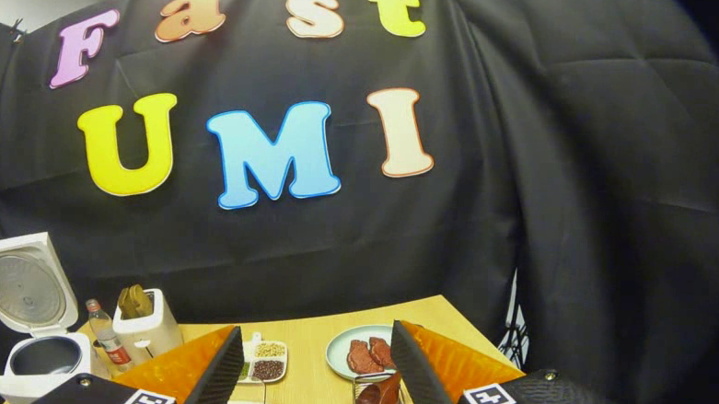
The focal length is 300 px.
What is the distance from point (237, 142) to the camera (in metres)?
0.742

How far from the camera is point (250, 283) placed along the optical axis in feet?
2.573

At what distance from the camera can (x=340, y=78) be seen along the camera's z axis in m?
0.803

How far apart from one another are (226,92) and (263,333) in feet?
2.437

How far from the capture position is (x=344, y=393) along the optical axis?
442mm

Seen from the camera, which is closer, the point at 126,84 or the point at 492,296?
the point at 126,84

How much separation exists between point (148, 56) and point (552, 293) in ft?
4.680

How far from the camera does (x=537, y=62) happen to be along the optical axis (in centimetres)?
65.3

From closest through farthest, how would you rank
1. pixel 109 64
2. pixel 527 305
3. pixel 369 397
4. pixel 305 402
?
pixel 369 397
pixel 305 402
pixel 109 64
pixel 527 305

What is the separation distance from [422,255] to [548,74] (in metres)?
0.728

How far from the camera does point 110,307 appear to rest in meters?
0.633

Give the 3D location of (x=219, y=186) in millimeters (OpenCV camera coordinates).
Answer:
(-377, -50, 738)

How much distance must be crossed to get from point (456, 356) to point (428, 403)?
0.027 m

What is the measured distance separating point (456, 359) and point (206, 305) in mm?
854

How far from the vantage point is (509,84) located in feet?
2.535

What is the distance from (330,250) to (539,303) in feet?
2.222

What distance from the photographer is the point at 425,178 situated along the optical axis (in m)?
0.882

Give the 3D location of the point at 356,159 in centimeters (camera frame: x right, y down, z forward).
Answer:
(-0.6, -13.6, 83.4)

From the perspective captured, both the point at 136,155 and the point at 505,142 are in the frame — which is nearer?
the point at 136,155

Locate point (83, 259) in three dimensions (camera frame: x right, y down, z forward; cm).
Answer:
(-83.9, 20.6, 59.6)

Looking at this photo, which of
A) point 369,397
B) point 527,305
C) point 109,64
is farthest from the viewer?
point 527,305

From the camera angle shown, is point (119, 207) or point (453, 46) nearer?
point (119, 207)

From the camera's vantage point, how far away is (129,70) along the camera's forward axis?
0.587m
